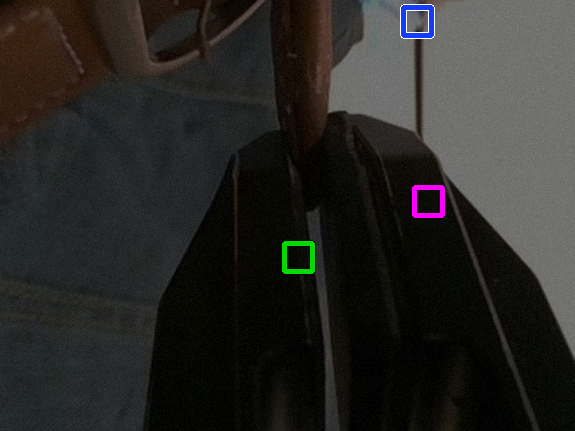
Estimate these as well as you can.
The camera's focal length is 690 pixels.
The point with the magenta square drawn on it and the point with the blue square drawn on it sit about 62.2 centimeters from each other.
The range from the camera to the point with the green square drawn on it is 7.0 centimeters.
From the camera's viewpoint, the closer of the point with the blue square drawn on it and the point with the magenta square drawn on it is the point with the magenta square drawn on it.
